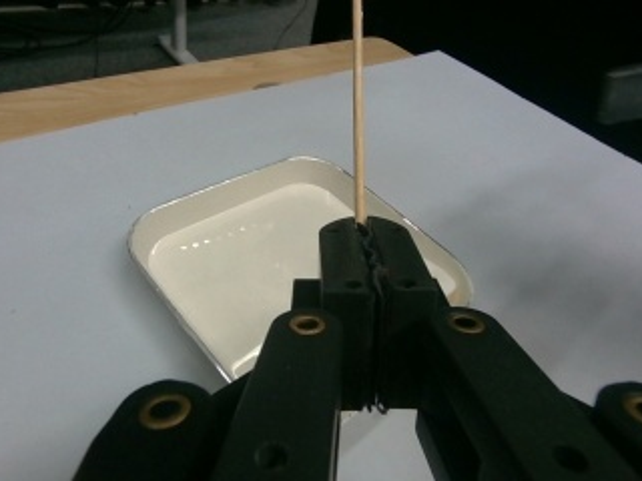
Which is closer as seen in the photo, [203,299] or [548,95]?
[203,299]

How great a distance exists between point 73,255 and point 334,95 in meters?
0.277

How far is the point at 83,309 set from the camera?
0.689 ft

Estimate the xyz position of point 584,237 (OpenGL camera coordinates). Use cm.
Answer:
(20.5, 0.2, -33.7)

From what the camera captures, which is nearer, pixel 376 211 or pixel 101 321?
pixel 101 321

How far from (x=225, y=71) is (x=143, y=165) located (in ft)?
0.671

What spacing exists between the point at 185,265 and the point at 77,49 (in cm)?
178.6

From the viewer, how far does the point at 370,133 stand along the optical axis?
15.01 inches

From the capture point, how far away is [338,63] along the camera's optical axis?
1.700 ft

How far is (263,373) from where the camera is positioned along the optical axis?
0.199 feet

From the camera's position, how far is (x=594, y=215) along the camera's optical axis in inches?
14.23

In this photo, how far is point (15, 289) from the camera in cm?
21.0

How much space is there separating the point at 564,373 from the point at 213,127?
0.291m

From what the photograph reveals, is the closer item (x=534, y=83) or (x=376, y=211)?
(x=376, y=211)

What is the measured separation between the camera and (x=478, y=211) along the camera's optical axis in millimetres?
333

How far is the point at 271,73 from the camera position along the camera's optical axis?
0.470m

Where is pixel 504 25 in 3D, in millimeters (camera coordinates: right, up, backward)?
(372, 438, -880)

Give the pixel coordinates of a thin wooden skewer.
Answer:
[358,99]
